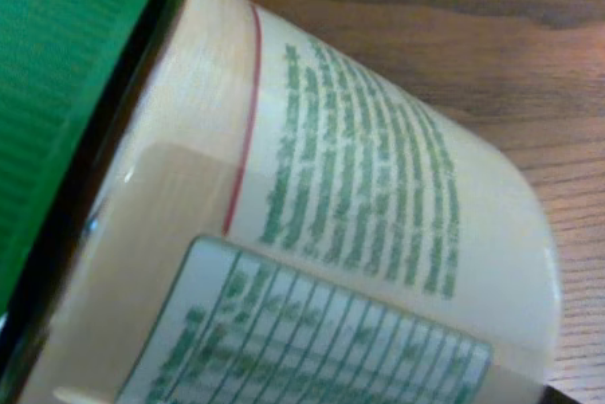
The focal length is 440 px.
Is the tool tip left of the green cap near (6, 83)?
nope
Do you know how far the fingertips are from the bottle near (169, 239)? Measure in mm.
55
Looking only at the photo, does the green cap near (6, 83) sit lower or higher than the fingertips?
higher
